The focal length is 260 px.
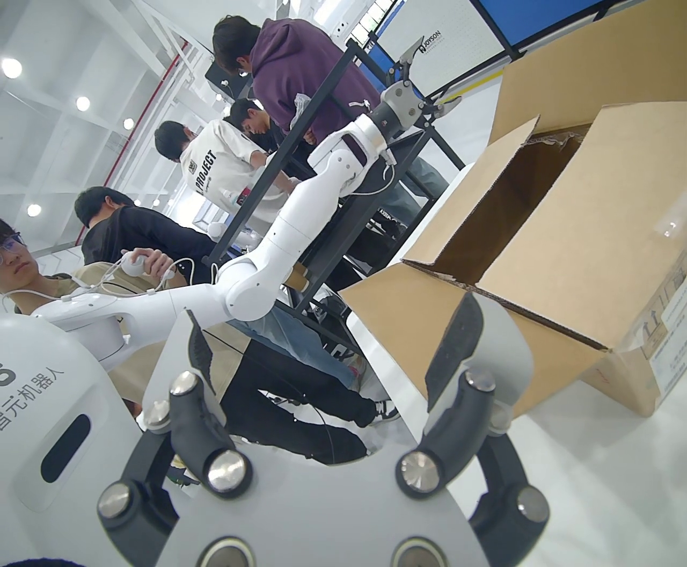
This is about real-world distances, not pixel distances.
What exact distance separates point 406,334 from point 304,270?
78.4 cm

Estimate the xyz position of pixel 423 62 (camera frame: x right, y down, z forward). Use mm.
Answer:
(889, -2242, 2393)

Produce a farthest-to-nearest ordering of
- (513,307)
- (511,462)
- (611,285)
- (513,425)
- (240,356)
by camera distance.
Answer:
(240,356), (513,425), (513,307), (611,285), (511,462)

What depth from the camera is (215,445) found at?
2.55 inches

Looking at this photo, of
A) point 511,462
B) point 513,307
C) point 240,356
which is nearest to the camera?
point 511,462

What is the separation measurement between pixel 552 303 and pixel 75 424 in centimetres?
43.4

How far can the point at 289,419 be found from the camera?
91.1 centimetres

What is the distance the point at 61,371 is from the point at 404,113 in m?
0.60

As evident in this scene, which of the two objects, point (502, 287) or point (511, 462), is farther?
point (502, 287)

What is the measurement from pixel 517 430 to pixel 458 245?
29.2 centimetres

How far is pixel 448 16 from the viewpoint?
1.88 m

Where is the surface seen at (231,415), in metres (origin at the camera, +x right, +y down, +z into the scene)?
(-0.320, 0.400, 0.803)

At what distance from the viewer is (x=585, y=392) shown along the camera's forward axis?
28.1 centimetres

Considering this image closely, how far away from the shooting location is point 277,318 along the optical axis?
3.562 feet

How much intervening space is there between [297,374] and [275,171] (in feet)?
2.34

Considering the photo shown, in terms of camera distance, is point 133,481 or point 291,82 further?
point 291,82

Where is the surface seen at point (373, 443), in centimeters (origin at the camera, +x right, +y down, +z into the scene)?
(17.0, 69.0, 113.6)

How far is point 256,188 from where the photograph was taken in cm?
76.9

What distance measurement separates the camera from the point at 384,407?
3.858 ft

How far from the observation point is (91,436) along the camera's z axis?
0.802 feet

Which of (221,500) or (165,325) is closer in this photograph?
(221,500)

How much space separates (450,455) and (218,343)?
0.81m

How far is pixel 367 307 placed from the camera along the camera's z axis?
1.164ft
